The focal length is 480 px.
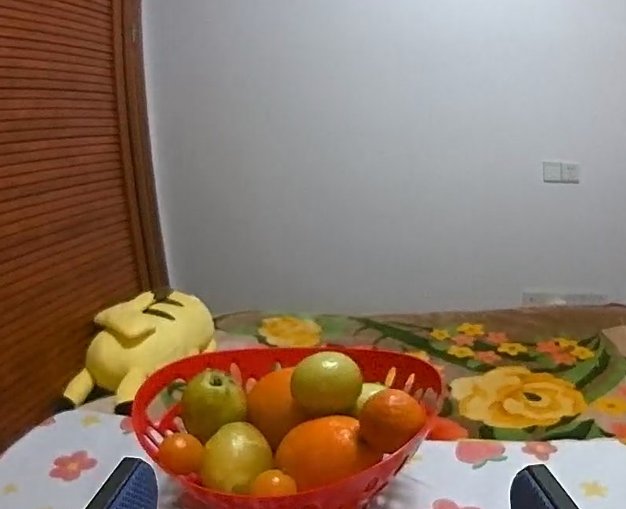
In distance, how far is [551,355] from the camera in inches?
45.89

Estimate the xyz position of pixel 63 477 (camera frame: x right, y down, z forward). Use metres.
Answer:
(-0.260, 0.216, 0.406)

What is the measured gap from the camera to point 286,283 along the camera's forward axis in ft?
7.855

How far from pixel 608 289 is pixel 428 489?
2101mm

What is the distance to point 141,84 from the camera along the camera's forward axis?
7.149 feet

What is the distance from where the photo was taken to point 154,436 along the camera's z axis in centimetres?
35.0

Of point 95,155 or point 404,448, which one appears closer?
point 404,448

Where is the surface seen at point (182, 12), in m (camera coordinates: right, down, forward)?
(-0.669, -1.266, 2.202)

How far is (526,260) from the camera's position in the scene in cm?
208.7

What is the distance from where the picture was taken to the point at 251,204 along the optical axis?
92.42 inches

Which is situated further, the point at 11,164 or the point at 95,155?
the point at 95,155

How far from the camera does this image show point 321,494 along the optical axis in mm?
257

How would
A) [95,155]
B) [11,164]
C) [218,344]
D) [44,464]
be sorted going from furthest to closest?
[218,344]
[95,155]
[11,164]
[44,464]

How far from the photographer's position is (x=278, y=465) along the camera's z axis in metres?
0.330

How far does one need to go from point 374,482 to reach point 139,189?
127.7 centimetres

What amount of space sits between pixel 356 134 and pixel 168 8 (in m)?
1.208

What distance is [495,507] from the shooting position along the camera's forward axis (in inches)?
13.06

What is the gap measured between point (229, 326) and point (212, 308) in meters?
1.070

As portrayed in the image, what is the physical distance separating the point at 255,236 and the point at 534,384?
1.618m

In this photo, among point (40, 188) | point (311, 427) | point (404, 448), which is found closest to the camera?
point (404, 448)

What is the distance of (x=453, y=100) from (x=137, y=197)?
4.598 feet

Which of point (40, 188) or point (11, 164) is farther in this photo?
point (40, 188)

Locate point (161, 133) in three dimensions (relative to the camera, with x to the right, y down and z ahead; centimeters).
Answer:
(-78.2, -64.4, 237.2)
